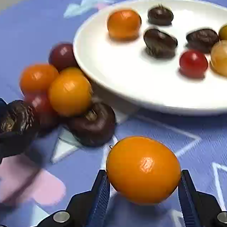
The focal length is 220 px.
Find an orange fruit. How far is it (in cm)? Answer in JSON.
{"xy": [143, 170], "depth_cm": 10.2}
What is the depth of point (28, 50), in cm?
29.6
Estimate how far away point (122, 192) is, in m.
0.108
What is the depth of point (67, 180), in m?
0.164
